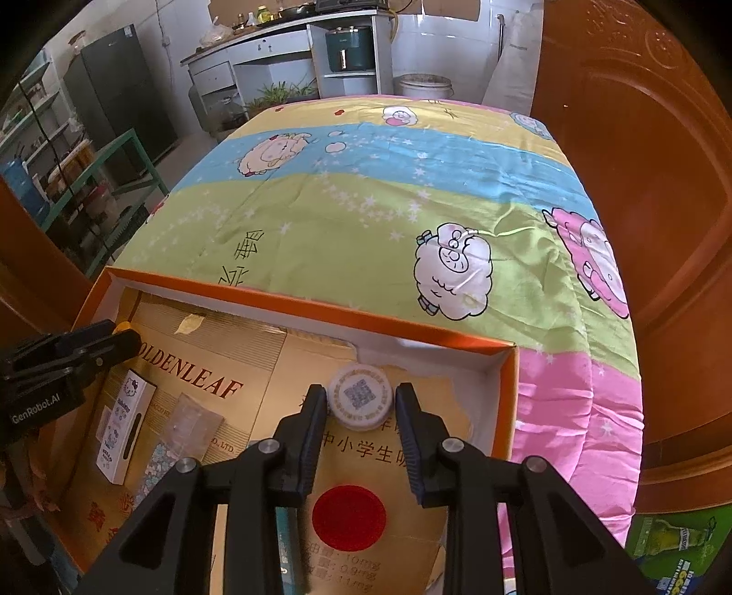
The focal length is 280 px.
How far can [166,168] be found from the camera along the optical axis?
1533 millimetres

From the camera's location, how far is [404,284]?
0.533 ft

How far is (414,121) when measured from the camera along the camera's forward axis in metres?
0.28

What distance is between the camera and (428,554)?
9.0cm

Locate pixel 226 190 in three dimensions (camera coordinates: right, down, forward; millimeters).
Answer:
(-142, -134, 244)

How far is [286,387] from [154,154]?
272.7cm

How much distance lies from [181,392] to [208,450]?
0.04m

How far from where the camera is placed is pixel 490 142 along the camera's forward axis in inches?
9.74

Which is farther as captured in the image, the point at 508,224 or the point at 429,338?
the point at 508,224

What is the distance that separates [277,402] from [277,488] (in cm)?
7.0

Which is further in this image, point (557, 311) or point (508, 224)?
point (508, 224)

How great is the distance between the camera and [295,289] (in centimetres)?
16.7

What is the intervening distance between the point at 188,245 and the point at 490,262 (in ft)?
0.79

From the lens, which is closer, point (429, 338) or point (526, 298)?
point (429, 338)

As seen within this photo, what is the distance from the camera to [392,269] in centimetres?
16.8

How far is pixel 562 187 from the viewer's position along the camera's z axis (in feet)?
0.67

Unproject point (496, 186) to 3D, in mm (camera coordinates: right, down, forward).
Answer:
(115, -116, 203)

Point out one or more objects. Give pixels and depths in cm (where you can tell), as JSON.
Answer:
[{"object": "orange-rimmed cardboard box", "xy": [293, 305], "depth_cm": 12.7}, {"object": "wooden door", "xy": [650, 183]}, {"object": "red cap", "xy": [349, 511], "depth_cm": 9.6}, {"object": "clear plastic case", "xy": [192, 424]}, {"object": "QR code", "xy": [360, 397], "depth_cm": 11.8}, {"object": "Hello Kitty carton", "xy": [121, 430]}]
